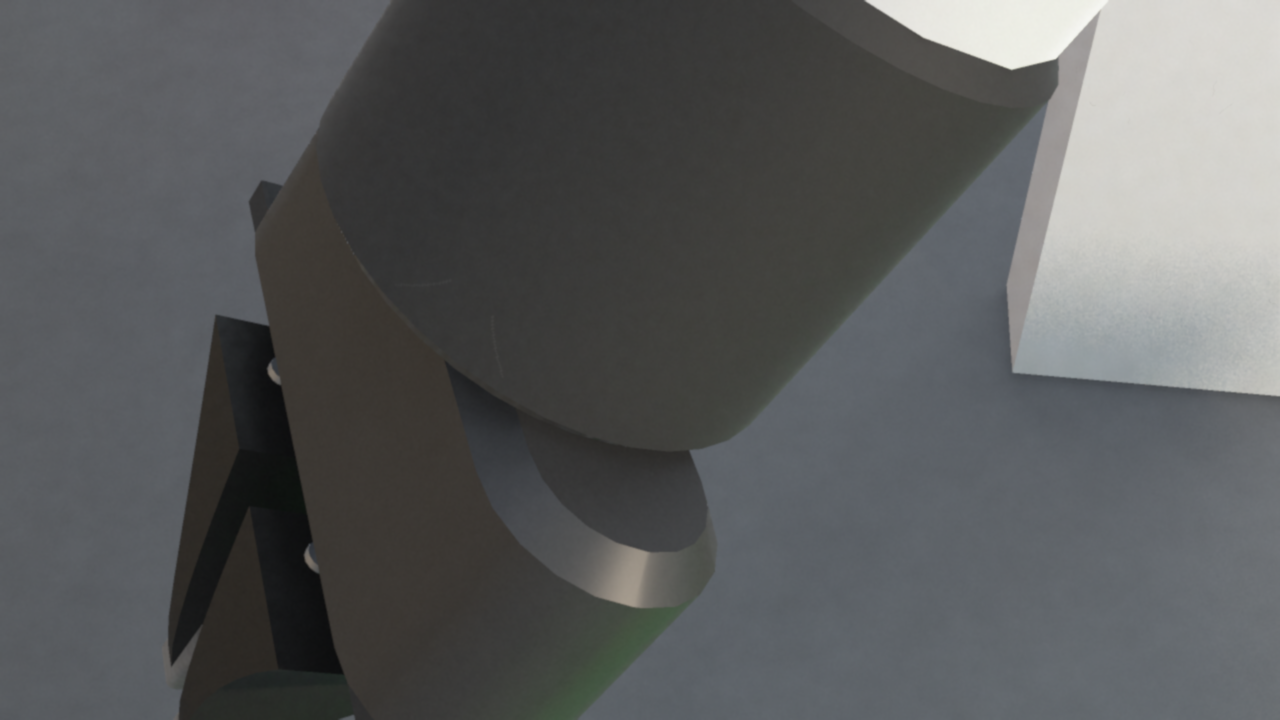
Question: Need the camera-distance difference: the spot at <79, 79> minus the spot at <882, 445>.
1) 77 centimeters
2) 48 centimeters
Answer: 2)

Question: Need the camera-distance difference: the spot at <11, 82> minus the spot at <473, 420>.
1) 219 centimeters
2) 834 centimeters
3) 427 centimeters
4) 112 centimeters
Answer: 1)

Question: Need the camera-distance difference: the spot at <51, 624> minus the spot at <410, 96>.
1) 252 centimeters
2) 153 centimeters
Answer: 2)

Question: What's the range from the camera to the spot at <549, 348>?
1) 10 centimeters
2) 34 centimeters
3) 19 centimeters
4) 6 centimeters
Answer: 3)

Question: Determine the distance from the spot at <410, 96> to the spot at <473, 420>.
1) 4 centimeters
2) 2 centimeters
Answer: 1)

